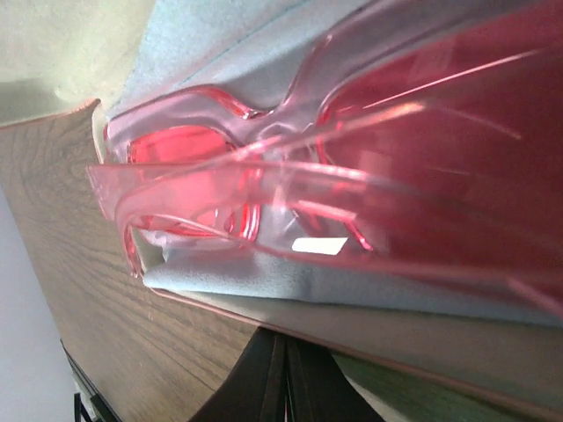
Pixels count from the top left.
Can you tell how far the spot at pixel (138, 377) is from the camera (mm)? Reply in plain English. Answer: The range from the camera to the spot at pixel (138, 377) is 262 mm.
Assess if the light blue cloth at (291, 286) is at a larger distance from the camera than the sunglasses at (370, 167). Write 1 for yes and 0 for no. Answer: 1
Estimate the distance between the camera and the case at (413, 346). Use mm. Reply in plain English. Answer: The photo places the case at (413, 346) at a depth of 74 mm.
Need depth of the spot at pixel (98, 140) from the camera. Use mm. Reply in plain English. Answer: Relative to the camera, the spot at pixel (98, 140) sits at a depth of 163 mm.
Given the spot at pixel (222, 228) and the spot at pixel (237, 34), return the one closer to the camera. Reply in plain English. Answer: Out of the spot at pixel (222, 228) and the spot at pixel (237, 34), closest to the camera is the spot at pixel (237, 34).
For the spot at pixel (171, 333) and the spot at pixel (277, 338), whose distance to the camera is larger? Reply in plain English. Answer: Out of the spot at pixel (171, 333) and the spot at pixel (277, 338), the one further from the camera is the spot at pixel (171, 333).
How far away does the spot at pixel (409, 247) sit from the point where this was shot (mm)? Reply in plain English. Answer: The range from the camera to the spot at pixel (409, 247) is 67 mm.
